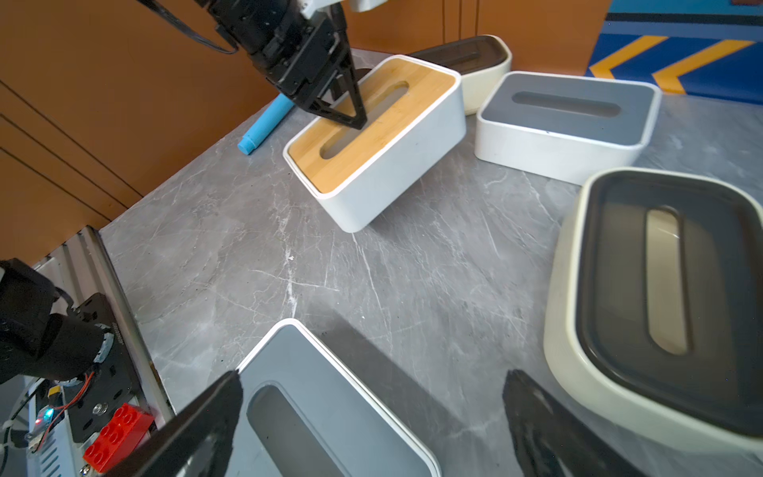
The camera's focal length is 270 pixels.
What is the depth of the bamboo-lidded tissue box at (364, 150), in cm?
26.1
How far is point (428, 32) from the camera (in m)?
0.604
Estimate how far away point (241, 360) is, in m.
0.311
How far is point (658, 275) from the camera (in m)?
0.207
